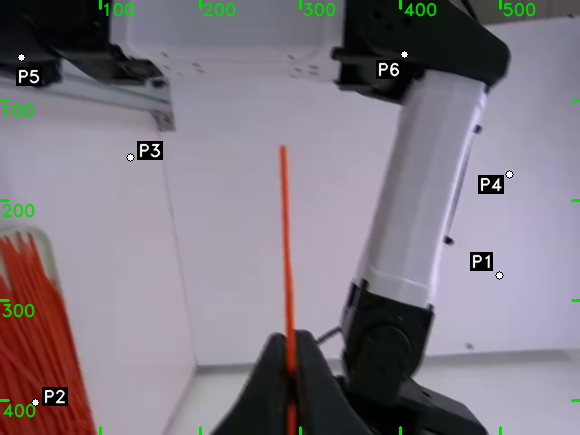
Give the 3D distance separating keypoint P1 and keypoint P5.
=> approx 965 mm
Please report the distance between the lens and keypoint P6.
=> Somewhere near 262 mm.
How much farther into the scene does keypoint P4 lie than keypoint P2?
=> Keypoint P4 is farther by 395 mm.
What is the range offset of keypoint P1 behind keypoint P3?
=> The gap is 190 mm.
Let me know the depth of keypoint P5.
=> Maybe 331 mm.
